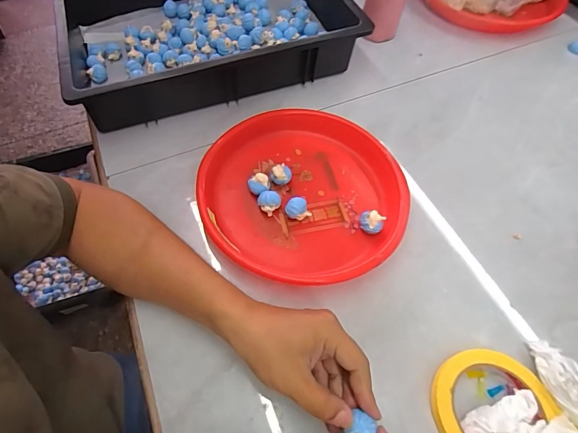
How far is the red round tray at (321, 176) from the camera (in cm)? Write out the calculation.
Edge pixels: (195, 196), (409, 196)
True span ≈ 27.9 cm
Span in pixels = 409 − 195 = 214 px
Focal length ≈ 380 px
Depth = focal length × true span / span in pixels = 380 × 27.9 / 214 = 49.5 cm
